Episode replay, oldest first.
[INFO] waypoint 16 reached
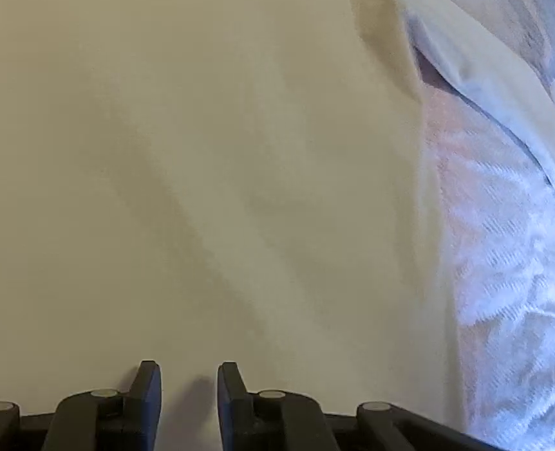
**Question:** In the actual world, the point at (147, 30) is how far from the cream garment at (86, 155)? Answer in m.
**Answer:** 0.073 metres

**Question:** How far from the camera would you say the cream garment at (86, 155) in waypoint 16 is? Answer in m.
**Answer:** 0.182 metres

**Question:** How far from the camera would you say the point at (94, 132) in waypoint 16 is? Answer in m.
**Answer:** 0.186 metres

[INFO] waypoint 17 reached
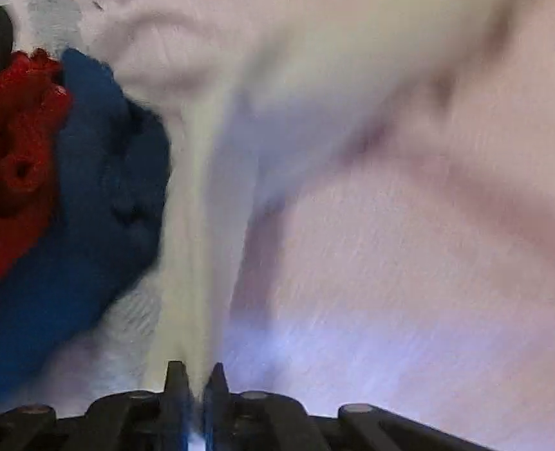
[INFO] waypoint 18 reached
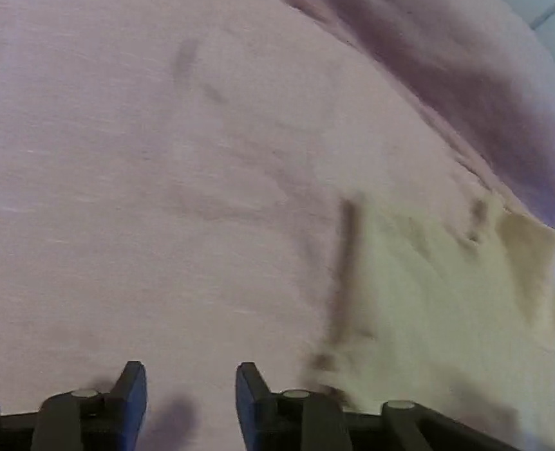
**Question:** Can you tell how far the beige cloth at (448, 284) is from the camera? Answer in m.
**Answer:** 0.336 metres

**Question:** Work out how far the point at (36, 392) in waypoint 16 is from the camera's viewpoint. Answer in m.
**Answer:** 0.150 metres

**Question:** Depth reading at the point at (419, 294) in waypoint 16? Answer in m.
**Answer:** 0.251 metres

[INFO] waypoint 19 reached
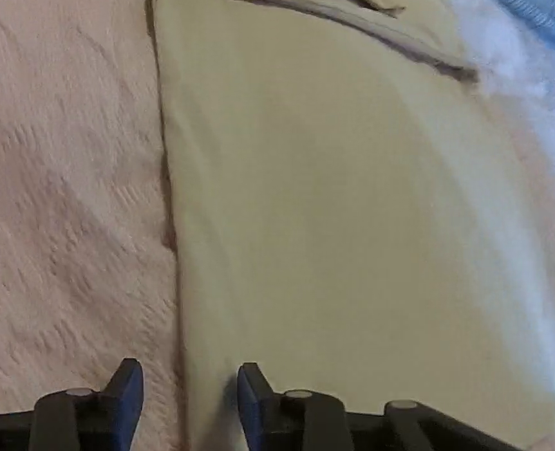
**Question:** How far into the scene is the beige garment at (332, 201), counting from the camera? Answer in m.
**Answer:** 0.257 metres

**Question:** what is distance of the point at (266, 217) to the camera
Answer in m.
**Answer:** 0.229 metres

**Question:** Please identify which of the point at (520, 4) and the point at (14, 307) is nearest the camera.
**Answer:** the point at (14, 307)

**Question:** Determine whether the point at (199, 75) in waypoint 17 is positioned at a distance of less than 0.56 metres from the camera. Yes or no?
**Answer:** yes

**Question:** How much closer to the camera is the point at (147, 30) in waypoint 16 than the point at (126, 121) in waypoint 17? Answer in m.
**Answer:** 0.079 metres

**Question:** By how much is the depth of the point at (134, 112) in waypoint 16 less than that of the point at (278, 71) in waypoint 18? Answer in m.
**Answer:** 0.124 metres

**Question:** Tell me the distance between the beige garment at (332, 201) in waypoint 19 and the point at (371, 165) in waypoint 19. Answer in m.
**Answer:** 0.049 metres

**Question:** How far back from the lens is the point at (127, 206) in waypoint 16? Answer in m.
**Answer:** 0.186 metres

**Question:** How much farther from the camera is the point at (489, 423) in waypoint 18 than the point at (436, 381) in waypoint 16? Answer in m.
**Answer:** 0.062 metres

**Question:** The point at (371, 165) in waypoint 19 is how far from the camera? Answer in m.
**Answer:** 0.288 metres

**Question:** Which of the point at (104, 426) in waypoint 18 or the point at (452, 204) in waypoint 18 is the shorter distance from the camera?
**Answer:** the point at (104, 426) in waypoint 18

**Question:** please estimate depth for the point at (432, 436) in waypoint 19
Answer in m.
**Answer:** 0.087 metres

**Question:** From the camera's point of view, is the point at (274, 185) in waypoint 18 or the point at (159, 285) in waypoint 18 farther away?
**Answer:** the point at (274, 185) in waypoint 18

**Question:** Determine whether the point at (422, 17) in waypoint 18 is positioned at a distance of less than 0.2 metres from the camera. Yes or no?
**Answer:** no

